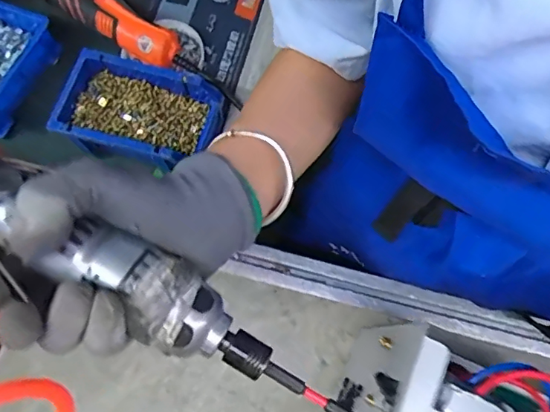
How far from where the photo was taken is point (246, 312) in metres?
0.554

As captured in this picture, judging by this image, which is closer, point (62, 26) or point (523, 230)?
point (523, 230)

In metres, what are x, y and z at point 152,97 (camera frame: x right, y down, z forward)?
(-0.138, -0.123, 0.566)

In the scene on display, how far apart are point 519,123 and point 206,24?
1.562ft

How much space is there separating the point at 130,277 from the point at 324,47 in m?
0.207

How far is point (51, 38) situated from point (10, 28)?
0.225 feet

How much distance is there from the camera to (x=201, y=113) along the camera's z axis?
0.567m

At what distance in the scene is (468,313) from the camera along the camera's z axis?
56.5 cm

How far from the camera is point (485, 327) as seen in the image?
1.847 ft

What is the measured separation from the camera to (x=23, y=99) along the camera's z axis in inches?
23.48

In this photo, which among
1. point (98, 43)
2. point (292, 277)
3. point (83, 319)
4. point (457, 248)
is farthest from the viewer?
point (98, 43)

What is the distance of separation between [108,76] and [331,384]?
1.354 ft

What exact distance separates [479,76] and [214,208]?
0.158 m

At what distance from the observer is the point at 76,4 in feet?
1.930

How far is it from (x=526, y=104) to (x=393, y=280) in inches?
14.03

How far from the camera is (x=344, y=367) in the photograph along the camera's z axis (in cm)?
54.5

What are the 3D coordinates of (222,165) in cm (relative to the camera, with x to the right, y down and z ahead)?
(-3.1, -2.5, 30.1)

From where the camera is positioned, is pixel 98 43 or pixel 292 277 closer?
pixel 292 277

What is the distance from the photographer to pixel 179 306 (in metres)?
0.245

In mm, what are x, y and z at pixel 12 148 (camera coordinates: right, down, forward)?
(-311, -69, 605)

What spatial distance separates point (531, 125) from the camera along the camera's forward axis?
0.262 metres

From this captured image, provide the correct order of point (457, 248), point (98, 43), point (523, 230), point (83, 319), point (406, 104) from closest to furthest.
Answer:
point (83, 319) < point (406, 104) < point (523, 230) < point (457, 248) < point (98, 43)

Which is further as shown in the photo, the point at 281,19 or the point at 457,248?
the point at 457,248
